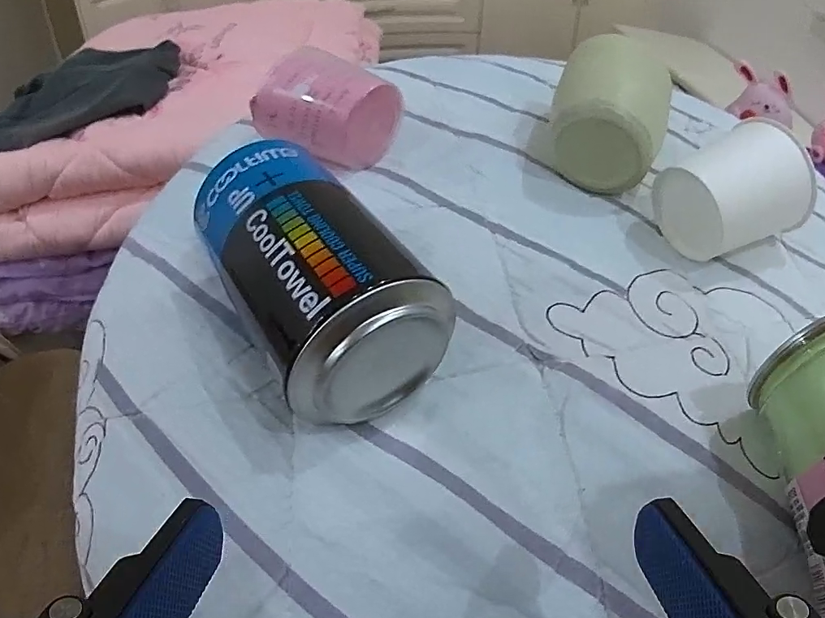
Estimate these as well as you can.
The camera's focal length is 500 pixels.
### If the green cup seen at (607, 114) slid into the white paper cup seen at (732, 195), which way would the white paper cup seen at (732, 195) get knocked from the camera's view, left or right?
1: right 2: left
1

### If the gripper traveled in a straight line from the camera to each object, which trip would be shorter, the black-and-blue CoolTowel can seen at (321, 288) or the green cup seen at (607, 114)?
1: the green cup 2: the black-and-blue CoolTowel can
2

### Suppose the pink cup seen at (326, 105) gets towed away from the green cup seen at (607, 114). Which side of the pink cup seen at (326, 105) is at the front, right or left?
1: left 2: right
1

### Towing the green cup seen at (607, 114) and the black-and-blue CoolTowel can seen at (321, 288) away from the lens together, is the green cup seen at (607, 114) the trailing one?
1: no 2: yes
1

### Of the white paper cup seen at (732, 195) or the pink cup seen at (326, 105), which would a right-moving sweep hit last?
1: the pink cup 2: the white paper cup
2

